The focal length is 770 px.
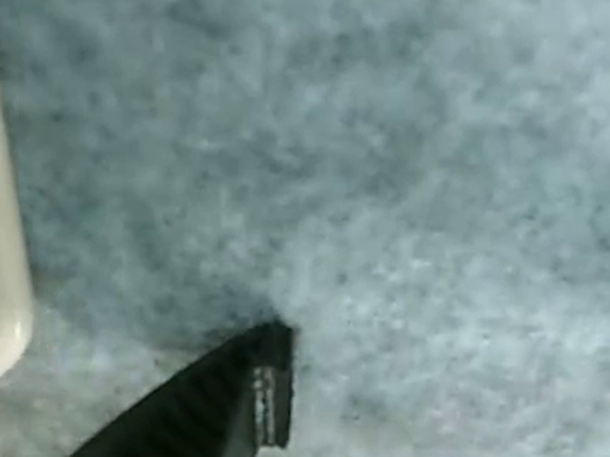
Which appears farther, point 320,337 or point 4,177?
point 320,337

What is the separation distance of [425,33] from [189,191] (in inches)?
1.41

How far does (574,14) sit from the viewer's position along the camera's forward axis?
8.4cm

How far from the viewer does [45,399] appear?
124 mm

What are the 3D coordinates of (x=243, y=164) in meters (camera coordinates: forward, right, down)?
(0.097, -0.008, -0.008)

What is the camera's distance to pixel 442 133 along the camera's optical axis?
94 millimetres

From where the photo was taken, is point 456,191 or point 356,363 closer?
point 456,191

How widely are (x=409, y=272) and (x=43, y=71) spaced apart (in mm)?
54

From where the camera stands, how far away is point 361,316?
11.4 centimetres

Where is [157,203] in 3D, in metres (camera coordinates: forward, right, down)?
(0.101, -0.019, -0.003)

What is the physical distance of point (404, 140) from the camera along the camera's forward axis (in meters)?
0.095

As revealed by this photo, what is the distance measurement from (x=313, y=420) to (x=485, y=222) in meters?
0.047

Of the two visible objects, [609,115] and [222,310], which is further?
[222,310]

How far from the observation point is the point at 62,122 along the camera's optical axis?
9.4cm

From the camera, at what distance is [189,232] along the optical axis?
0.104 metres

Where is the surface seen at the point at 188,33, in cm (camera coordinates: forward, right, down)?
(8.7, -1.3, -2.2)

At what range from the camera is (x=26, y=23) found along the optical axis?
0.281 ft

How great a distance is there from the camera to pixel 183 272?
0.108 m

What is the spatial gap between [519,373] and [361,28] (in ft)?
0.208

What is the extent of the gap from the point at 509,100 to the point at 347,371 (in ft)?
0.167

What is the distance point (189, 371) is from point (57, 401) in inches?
1.15
